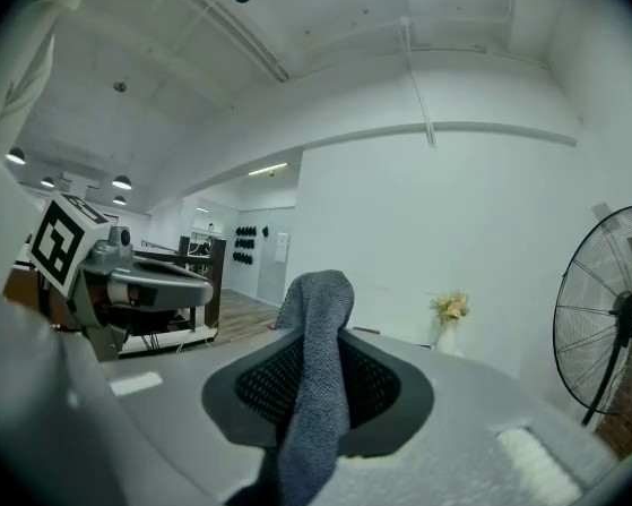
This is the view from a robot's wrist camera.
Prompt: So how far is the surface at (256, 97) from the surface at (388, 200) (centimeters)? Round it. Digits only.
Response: 255

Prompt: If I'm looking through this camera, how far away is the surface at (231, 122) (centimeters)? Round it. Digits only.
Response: 211

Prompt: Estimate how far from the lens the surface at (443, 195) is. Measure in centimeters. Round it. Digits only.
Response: 83

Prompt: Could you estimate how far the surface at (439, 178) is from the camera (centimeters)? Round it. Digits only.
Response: 85

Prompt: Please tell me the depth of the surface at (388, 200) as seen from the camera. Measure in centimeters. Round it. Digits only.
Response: 100

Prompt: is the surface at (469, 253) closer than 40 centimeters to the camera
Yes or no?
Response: No

